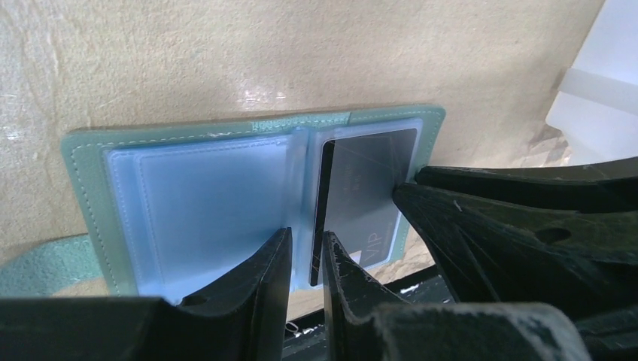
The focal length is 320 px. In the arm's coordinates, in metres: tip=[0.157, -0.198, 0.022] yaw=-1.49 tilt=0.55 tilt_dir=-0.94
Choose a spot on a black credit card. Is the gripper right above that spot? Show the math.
Black credit card: pixel (366, 159)
Going straight down, the gripper lands at: (295, 221)
Error right in the picture: about 0.038 m
Error up in the picture: about 0.025 m
Picture right, in the arm's axes = (cos(yaw), sin(yaw)) = (cos(-1.49), sin(-1.49)) = (0.081, -0.997)
Picture up, in the arm's axes = (-sin(yaw), cos(yaw)) = (0.997, 0.081)
Move = error right * picture right + error up * picture up = 0.038 * (0.081, -0.997) + 0.025 * (0.997, 0.081) = (0.028, -0.036) m
New position = tip + move = (0.157, -0.198) + (0.028, -0.036) = (0.185, -0.234) m
Length of the move = sqrt(0.028^2 + (-0.036)^2) = 0.046 m
Lined up (within 0.02 m)? 0.046 >= 0.02, so no
